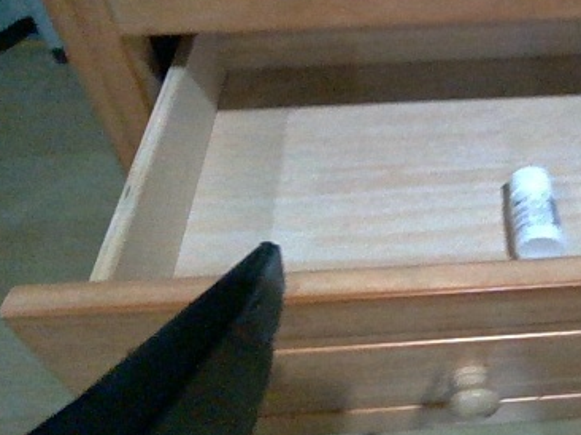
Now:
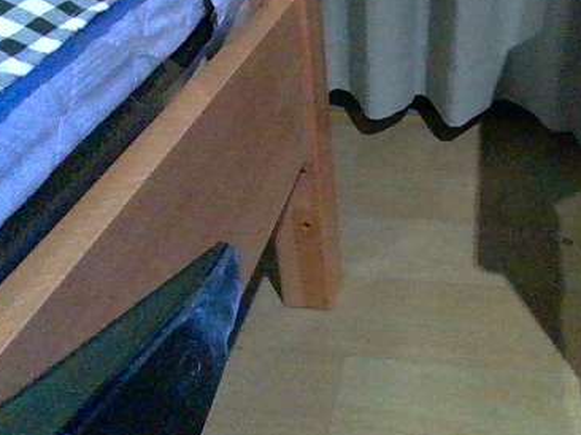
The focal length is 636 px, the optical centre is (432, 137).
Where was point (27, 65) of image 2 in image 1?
out of view
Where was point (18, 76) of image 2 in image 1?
out of view
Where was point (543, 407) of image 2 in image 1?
hidden
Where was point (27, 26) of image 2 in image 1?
out of view
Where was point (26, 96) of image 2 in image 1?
out of view
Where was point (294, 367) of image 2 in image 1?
hidden
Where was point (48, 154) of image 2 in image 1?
out of view
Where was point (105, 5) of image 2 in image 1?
out of view
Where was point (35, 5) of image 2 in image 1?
out of view
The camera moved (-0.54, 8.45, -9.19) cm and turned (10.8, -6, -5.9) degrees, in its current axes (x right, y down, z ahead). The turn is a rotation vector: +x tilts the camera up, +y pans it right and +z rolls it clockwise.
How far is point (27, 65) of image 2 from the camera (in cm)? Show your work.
Same point in image 1: out of view, so can't triangulate
Depth: about 26.8 cm
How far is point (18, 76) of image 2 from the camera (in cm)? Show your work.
Same point in image 1: out of view, so can't triangulate
Depth: about 26.3 cm
